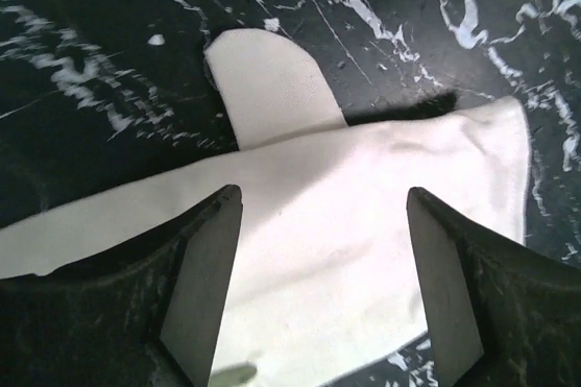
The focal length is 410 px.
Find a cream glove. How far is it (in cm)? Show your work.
Pixel: (355, 172)
Opposite edges: (226, 367), (310, 57)
Apparent span = sqrt((310 - 226)^2 + (367 - 57)^2) = 321 px
True span: about 15.0 cm
Depth = focal length * true span / apparent span = 410 * 15.0 / 321 = 19.2 cm
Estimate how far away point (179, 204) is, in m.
0.169
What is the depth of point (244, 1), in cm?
17.5
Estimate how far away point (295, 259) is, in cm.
19.0
